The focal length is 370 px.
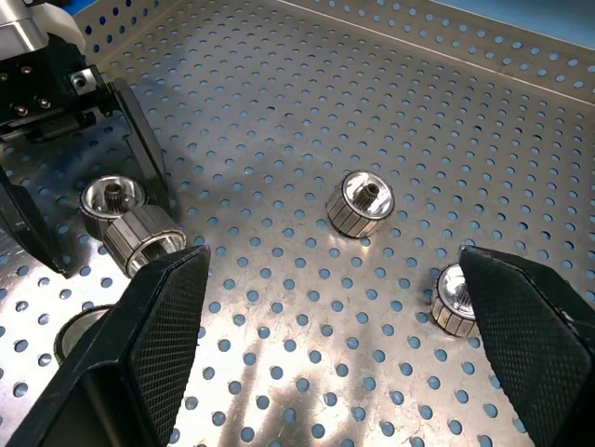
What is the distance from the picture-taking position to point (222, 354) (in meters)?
0.185

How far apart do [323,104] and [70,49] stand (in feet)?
0.560

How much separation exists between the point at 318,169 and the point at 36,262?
0.584ft

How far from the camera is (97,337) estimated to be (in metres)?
0.061

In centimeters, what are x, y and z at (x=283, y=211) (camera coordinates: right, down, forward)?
(-0.6, -0.7, 23.2)

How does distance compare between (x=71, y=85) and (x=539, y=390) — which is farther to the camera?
(x=71, y=85)

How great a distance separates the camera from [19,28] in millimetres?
161

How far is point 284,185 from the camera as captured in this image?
24.4 centimetres

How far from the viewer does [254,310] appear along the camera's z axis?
19.8cm

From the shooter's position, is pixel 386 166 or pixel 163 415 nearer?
pixel 163 415

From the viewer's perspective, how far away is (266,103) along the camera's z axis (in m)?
0.281

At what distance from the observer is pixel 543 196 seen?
0.255m

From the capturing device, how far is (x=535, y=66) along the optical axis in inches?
12.28

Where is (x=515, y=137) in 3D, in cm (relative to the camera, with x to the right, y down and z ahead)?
(17.5, -6.7, 28.3)

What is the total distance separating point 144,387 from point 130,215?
13.7cm

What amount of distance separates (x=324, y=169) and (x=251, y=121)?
0.222ft

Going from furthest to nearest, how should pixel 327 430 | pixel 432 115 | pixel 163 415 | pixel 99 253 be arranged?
pixel 432 115, pixel 99 253, pixel 327 430, pixel 163 415

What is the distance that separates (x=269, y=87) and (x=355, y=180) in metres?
0.123

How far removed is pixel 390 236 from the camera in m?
0.230

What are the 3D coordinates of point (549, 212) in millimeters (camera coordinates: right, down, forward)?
(177, -7, 247)

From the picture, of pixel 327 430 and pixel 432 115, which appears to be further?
pixel 432 115

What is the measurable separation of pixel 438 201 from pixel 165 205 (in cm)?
17.6

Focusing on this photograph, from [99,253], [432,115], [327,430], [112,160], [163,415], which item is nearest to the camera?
[163,415]
